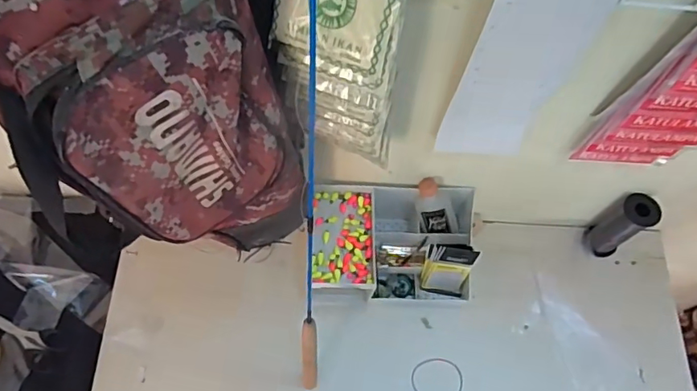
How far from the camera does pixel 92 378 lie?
2.145ft

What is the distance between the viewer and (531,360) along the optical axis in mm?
716

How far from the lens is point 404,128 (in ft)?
1.96

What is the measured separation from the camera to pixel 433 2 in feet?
1.47

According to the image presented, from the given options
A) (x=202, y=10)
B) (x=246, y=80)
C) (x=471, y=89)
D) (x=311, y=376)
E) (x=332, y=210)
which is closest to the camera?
(x=202, y=10)

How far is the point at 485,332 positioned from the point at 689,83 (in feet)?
1.32

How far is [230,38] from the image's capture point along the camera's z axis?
0.33 m

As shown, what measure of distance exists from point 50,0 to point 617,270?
0.78 metres

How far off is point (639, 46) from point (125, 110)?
44.4 cm

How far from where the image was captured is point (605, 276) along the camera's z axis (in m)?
0.78

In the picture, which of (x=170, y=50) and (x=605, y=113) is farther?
(x=605, y=113)

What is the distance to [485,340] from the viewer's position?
72.5 cm

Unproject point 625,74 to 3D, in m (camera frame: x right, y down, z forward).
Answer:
(0.263, -0.114, 0.514)

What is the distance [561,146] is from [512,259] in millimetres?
223

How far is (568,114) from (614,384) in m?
0.39

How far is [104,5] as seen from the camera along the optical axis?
0.29m

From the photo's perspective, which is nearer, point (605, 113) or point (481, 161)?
point (605, 113)

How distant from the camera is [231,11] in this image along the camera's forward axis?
0.34m

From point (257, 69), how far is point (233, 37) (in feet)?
0.20

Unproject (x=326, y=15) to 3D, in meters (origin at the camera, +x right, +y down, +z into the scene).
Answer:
(-0.017, -0.132, 0.392)

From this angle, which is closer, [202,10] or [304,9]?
[202,10]

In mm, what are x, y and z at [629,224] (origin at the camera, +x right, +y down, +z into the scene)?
(381, 41, 719)

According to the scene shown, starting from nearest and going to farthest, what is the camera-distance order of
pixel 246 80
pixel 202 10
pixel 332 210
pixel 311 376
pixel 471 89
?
pixel 202 10
pixel 246 80
pixel 471 89
pixel 311 376
pixel 332 210
